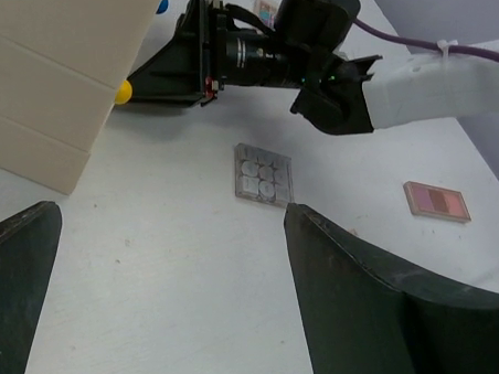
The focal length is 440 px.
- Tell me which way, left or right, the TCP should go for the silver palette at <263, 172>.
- Right
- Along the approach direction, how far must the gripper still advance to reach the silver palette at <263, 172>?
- 221 mm
